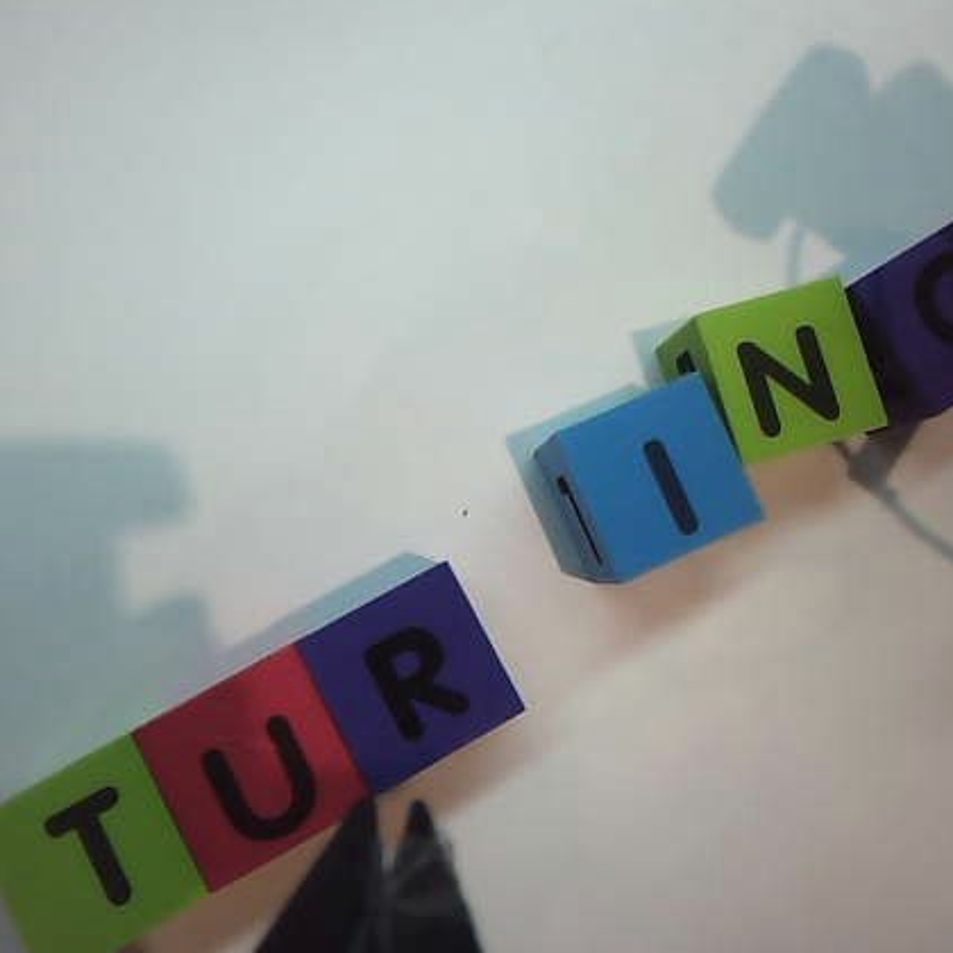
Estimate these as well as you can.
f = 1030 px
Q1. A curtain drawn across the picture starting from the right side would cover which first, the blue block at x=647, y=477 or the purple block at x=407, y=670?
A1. The blue block.

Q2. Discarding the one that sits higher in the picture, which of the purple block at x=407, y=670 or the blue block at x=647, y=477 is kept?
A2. The purple block.

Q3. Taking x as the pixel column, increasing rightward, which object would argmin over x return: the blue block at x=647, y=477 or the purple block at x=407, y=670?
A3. The purple block.

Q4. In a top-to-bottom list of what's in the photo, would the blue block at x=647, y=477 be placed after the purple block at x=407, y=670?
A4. No.

